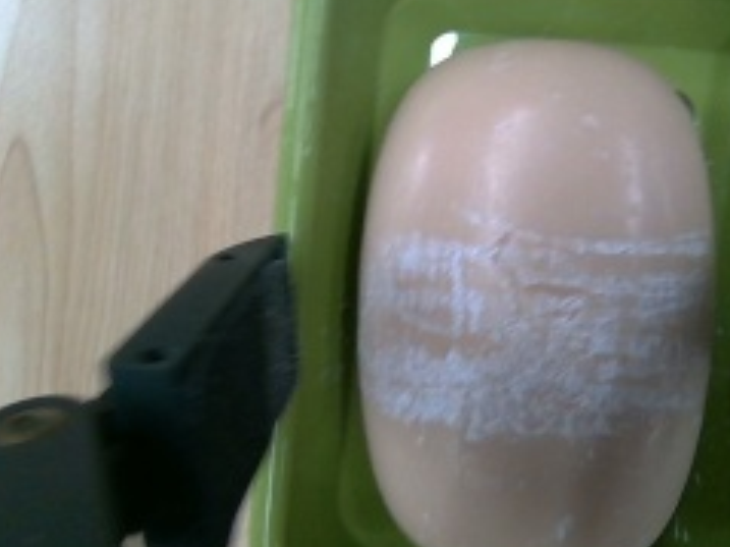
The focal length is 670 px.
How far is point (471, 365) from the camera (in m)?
0.09
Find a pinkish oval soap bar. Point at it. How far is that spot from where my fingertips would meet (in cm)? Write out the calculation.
Where the fingertips would meet: at (517, 281), depth ≈ 11.2 cm
Pinkish oval soap bar: at (536, 261), depth ≈ 8.4 cm
Forward = object depth − fingertip depth = 8.4 − 11.2 = -2.8 cm
Right of the fingertips ≈ 0.0 cm
Down from the fingertips ≈ -0.3 cm
Total distance = √(forward² + right² + down²) = √((-2.8)² + 0.0² + (-0.3)²) = 2.8 cm
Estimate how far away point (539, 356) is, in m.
0.09
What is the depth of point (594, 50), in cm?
9.0
